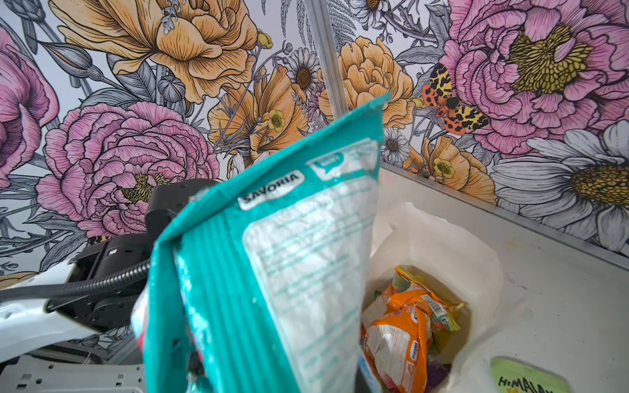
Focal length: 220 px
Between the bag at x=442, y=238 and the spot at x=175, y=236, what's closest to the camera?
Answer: spot at x=175, y=236
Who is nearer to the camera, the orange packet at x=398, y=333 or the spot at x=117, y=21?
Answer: orange packet at x=398, y=333
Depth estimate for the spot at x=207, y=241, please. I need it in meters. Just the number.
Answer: 0.069
